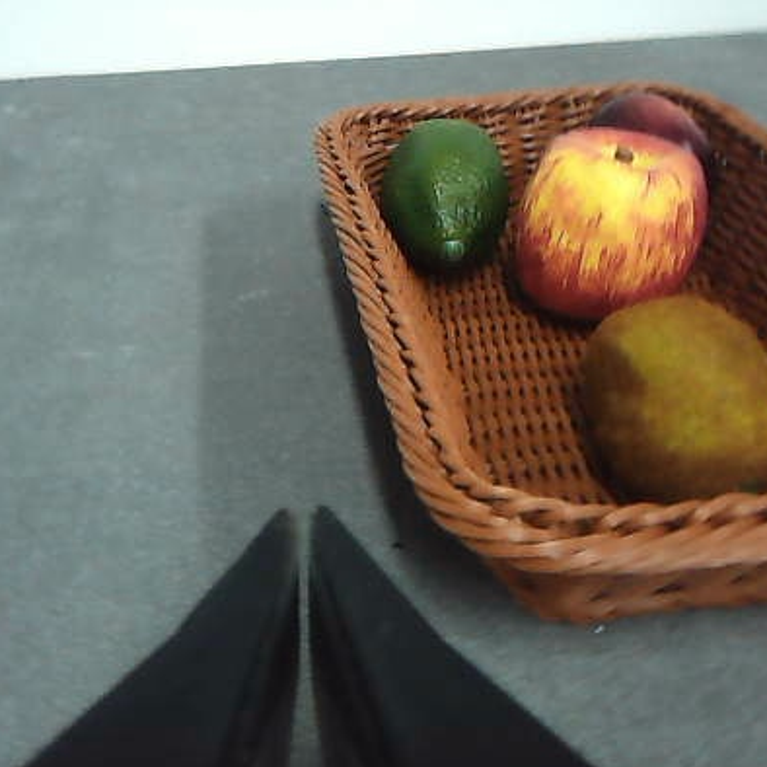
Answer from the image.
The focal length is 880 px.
For the yellowish fruit @ (693, 398) to be deleted by the crop, which half of the frame should be trimmed off, right or left?
right
Which side should I shove the yellowish fruit @ (693, 398) from, right or left, so it slides out of the frame across the more distant side edge?
right
